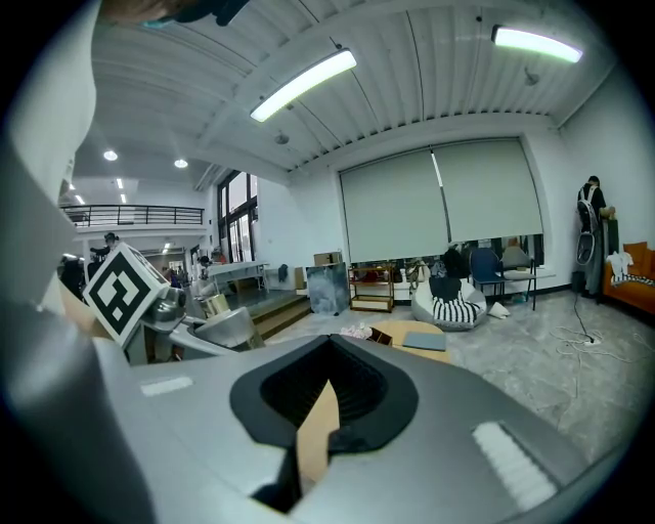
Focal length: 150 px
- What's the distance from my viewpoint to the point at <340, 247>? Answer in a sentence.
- Relative to the camera, the point at <340, 247> sits at a depth of 2.71 meters.
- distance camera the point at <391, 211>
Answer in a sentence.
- In camera coordinates, the point at <391, 211> has a depth of 2.36 meters.
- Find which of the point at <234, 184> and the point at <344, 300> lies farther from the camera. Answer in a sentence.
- Comparing the point at <234, 184> with the point at <344, 300>, the object at greater depth is the point at <234, 184>.
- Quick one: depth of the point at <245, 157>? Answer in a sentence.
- The point at <245, 157> appears at a camera distance of 2.10 meters.
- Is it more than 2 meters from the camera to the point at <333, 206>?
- yes
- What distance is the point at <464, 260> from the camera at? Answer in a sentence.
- The estimated depth of the point at <464, 260> from the camera is 1.82 meters.
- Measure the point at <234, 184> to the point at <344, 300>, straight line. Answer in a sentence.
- Between the point at <234, 184> and the point at <344, 300>, the distance is 5.56 meters.
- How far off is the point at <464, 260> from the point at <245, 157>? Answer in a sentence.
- A straight line from the point at <245, 157> to the point at <464, 260> would be 3.76 meters long.
